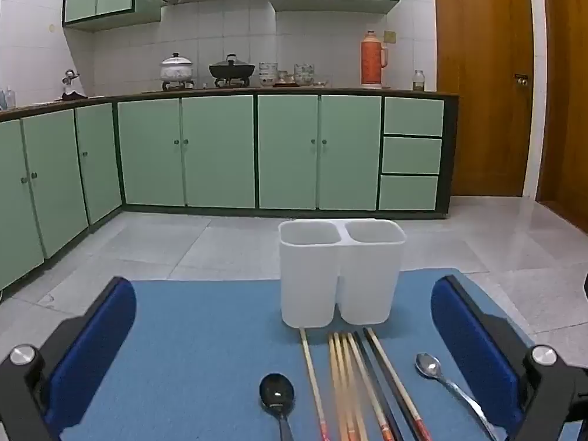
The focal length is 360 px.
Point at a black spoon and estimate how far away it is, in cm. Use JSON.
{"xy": [277, 395], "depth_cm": 30.6}
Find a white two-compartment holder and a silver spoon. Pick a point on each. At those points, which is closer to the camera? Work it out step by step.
White two-compartment holder: at (348, 263), depth ≈ 40.3 cm
Silver spoon: at (426, 363), depth ≈ 34.4 cm
Comparison: 34.4 < 40.3
Answer: silver spoon
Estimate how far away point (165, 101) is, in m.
2.095
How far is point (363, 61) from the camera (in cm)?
201.8
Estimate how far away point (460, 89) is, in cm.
243.7
